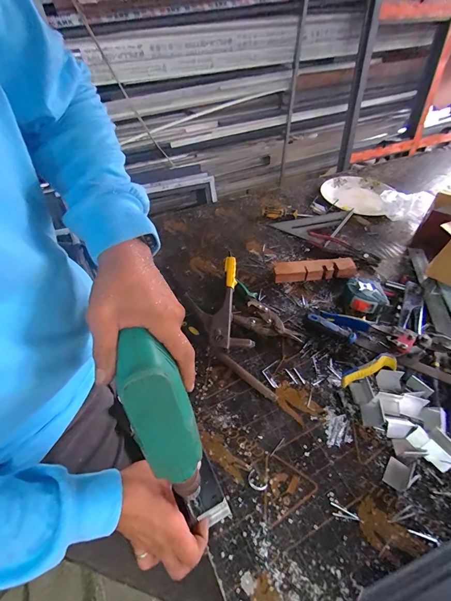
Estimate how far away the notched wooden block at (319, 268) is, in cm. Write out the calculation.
Edge pixels: (273, 273), (356, 267)
Physical size across the view ≈ 20.2 cm
Size in pixels = sqrt((356 - 273)^2 + (273 - 267)^2) = 83 px
Focal length ≈ 290 px
Distance from the camera = focal length * physical size / size in pixels = 290 * 20.2 / 83 = 70.6 cm
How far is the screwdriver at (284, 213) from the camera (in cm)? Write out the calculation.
Edge pixels: (262, 214), (311, 214)
Physical size across the view ≈ 15.0 cm
Size in pixels = 311 - 262 = 49 px
Distance from the camera = focal length * physical size / size in pixels = 290 * 15.0 / 49 = 88.8 cm
